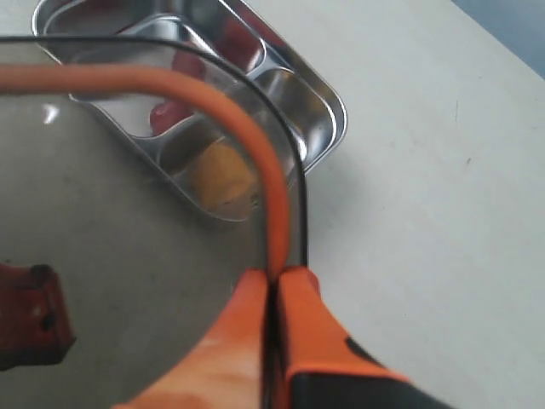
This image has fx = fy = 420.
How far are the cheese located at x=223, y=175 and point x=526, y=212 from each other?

Roughly 309 mm in a straight line.

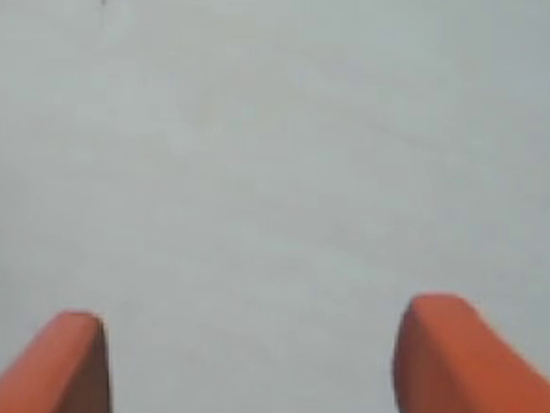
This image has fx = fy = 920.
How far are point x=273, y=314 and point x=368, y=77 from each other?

Roughly 170 mm in a straight line.

